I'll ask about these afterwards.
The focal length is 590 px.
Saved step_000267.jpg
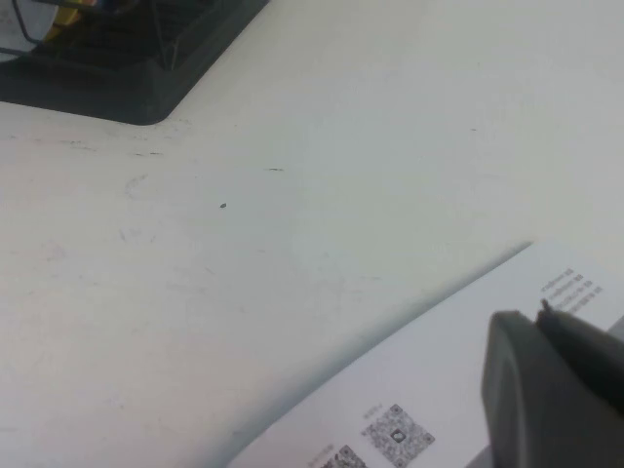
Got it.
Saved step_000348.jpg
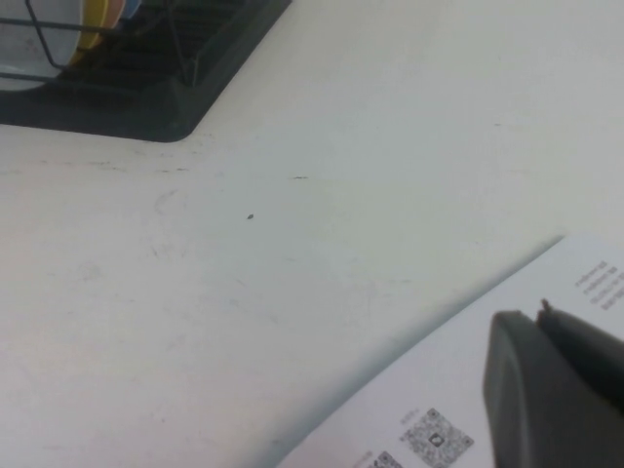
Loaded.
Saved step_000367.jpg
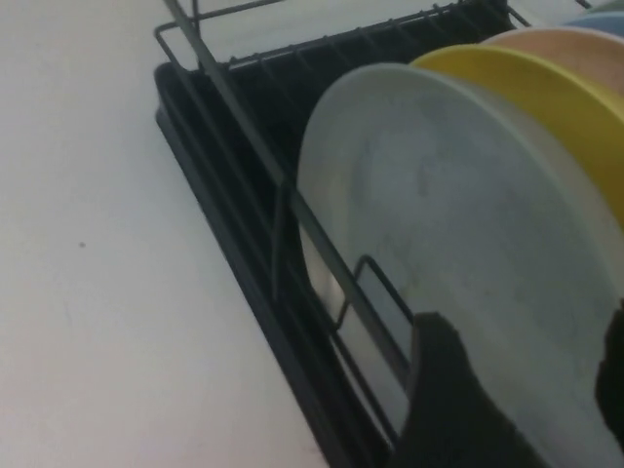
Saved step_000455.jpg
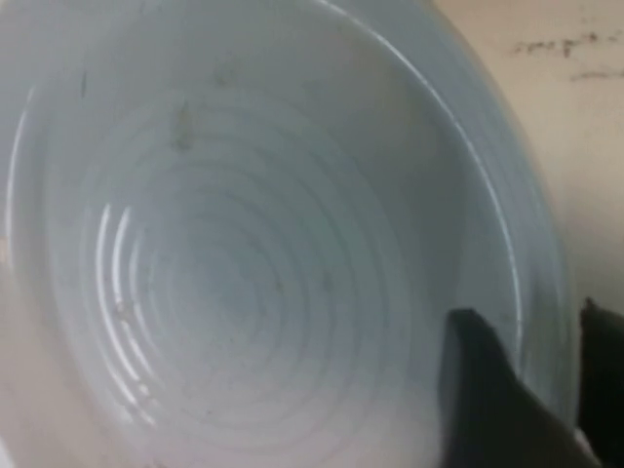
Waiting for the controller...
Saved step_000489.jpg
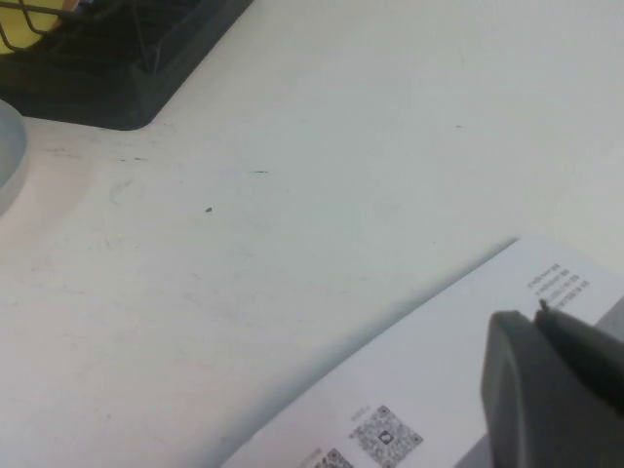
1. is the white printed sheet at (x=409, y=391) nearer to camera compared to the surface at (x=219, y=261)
yep
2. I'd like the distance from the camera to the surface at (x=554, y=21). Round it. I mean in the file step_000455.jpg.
13 centimeters
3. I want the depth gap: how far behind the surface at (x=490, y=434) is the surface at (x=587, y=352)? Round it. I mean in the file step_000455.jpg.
5 centimeters
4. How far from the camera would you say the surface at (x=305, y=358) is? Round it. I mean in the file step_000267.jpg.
27 centimeters
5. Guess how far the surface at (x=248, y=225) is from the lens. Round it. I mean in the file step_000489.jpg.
34 centimeters
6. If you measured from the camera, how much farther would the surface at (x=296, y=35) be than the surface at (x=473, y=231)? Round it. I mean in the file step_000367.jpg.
32 centimeters
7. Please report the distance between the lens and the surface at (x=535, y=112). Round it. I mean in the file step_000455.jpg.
13 centimeters
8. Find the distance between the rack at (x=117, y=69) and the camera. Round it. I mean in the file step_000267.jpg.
40 centimeters
